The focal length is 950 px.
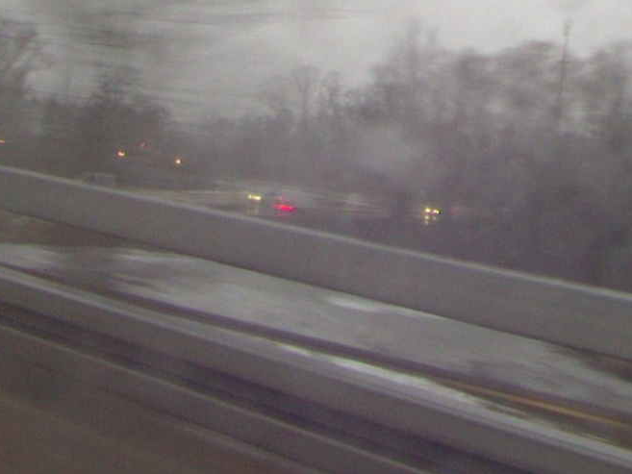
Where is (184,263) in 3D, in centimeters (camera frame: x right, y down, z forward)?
(-52, 10, 387)

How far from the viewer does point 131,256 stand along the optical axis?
4172 mm

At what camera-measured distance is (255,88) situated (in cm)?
1045

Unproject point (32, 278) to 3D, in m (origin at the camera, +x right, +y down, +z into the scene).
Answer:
(-2.80, 0.37, 9.90)

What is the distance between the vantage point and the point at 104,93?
11624mm

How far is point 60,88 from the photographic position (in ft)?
34.8

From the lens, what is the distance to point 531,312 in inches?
2616

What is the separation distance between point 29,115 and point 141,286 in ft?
7.35

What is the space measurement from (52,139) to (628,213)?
65.1 m

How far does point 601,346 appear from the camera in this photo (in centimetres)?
5470

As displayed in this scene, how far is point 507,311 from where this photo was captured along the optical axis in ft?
224

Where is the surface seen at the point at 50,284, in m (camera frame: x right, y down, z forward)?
(-2.91, 0.47, 10.96)

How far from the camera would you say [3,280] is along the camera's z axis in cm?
1025

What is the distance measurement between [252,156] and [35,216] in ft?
22.0

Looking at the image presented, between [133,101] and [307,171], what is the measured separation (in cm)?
211

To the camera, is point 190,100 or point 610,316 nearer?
point 190,100

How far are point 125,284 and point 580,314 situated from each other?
5595 cm

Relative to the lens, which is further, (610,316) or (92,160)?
(610,316)

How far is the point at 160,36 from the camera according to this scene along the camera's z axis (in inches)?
414

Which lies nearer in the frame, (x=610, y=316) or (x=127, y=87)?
(x=127, y=87)

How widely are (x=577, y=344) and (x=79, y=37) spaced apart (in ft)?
157
